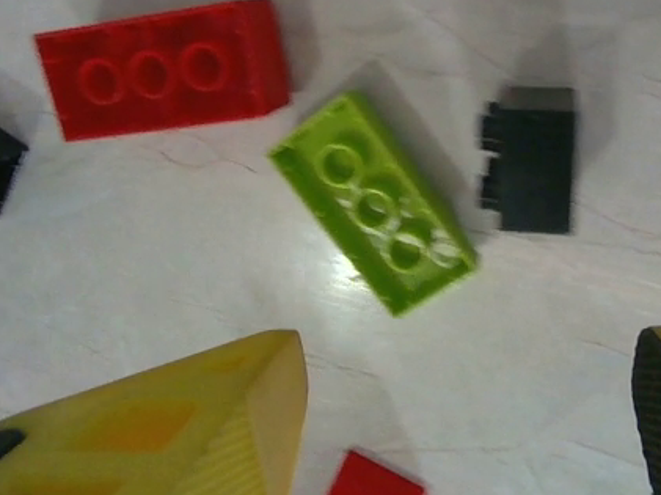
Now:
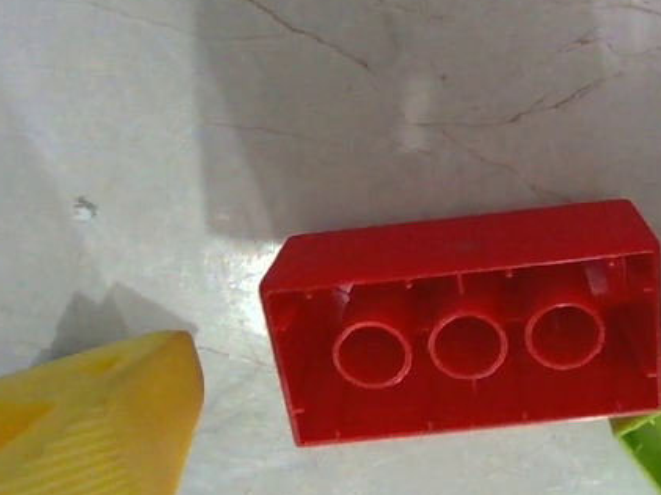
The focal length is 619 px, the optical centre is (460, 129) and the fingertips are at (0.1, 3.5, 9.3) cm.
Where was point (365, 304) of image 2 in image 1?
[97, 51]
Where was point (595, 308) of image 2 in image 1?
[218, 49]
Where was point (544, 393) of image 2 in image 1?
[198, 108]
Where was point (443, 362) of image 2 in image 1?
[138, 86]
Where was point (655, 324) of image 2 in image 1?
[249, 58]
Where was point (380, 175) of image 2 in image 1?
out of view
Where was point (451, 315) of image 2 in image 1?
[138, 53]
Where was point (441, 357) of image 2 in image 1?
[137, 83]
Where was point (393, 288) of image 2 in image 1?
[105, 37]
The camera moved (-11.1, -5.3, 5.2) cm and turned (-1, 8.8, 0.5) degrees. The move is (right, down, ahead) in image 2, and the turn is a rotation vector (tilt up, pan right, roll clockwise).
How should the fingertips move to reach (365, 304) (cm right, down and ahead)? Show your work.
Same point in image 1: (97, 51)
Lens distortion: small
Corrected for the turn = (97, 51) rotated by (1, -8.8, -0.5) degrees = (-47, 34)
Parallax in x = -47 − 365 = -412 px
Pixels from centre = -47 − 460 = -507 px
Depth = (focal length × move right − pixels from centre × move ahead) / parallax = (619 × (-11.1) − (-507) × 5.2) / (-412) = (-6870.9 − (-2636.4)) / (-412) = -4234.5 / (-412) = 10.3 cm
Right of the camera = (x − centre x) × depth / focal length = (365 − 460) × 10.3 / 619 = -1.6 cm
Down from the camera = (y − centre y) × depth / focal length = (304 − 129) × 10.3 / 619 = 2.9 cm
From the fingertips = (right, down, depth) − fingertips = (-1.6, 2.9, 10.3) − (0.1, 3.5, 9.3) = (-1.7, -0.6, 1.0) cm
Between the fingers? maybe
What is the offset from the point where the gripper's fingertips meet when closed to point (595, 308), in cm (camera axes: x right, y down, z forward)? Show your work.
Same point in image 1: (218, 49)
Lens distortion: small
Corrected for the turn = (218, 49) rotated by (1, -8.8, -0.5) degrees = (99, 34)
Parallax in x = 99 − 595 = -496 px
Pixels from centre = 99 − 460 = -361 px
Depth = (focal length × move right − pixels from centre × move ahead) / parallax = (619 × (-11.1) − (-361) × 5.2) / (-496) = (-6870.9 − (-1877.2)) / (-496) = -4993.7 / (-496) = 10.1 cm
Right of the camera = (x − centre x) × depth / focal length = (595 − 460) × 10.1 / 619 = 2.2 cm
Down from the camera = (y − centre y) × depth / focal length = (308 − 129) × 10.1 / 619 = 2.9 cm
From the fingertips = (right, down, depth) − fingertips = (2.2, 2.9, 10.1) − (0.1, 3.5, 9.3) = (2.1, -0.6, 0.8) cm
Between the fingers? maybe
